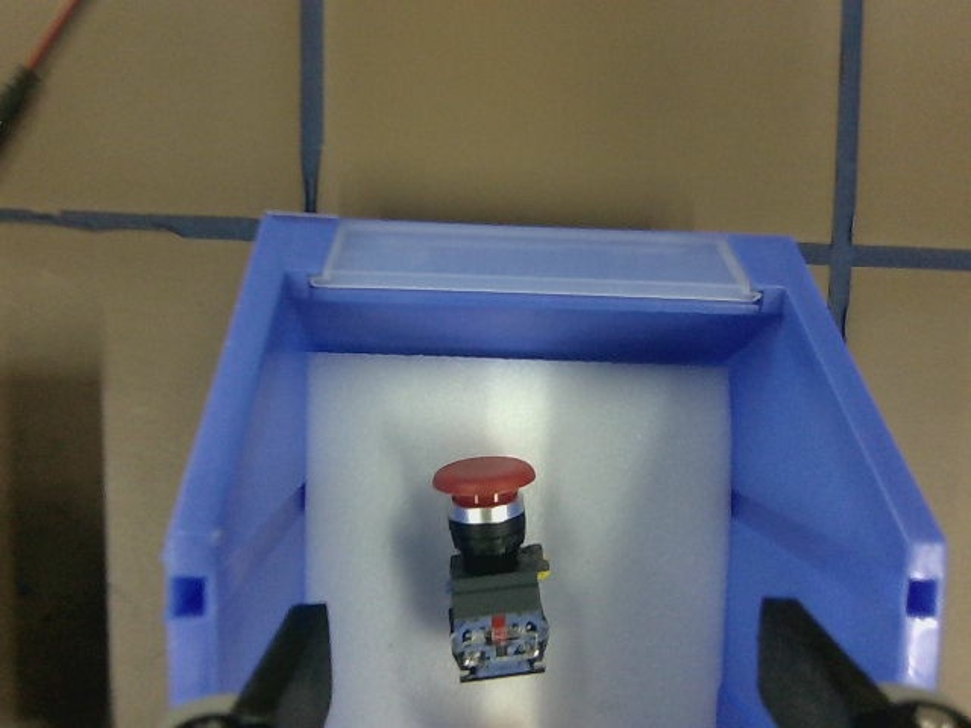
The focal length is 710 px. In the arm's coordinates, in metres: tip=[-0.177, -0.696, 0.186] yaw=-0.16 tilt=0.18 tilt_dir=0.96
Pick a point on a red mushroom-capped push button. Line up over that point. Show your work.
Red mushroom-capped push button: pixel (477, 481)
Spot straight below the gripper: (501, 536)
Gap right in the picture ≈ -0.008 m
Gap up in the picture ≈ 0.021 m
Picture right, in the arm's axes = (cos(yaw), sin(yaw)) = (cos(-0.16), sin(-0.16)) = (0.987, -0.159)
Picture up, in the arm's axes = (-sin(yaw), cos(yaw)) = (0.159, 0.987)
Move = gap right × picture right + gap up × picture up = -0.008 × (0.987, -0.159) + 0.021 × (0.159, 0.987) = (-0.005, 0.022) m
New position = tip + move = (-0.177, -0.696) + (-0.005, 0.022) = (-0.182, -0.674) m
Distance to move = √((-0.005)² + 0.022²) = 0.023 m
Lined up before moving (within 0.02 m)? 0.023 ≥ 0.02, so no
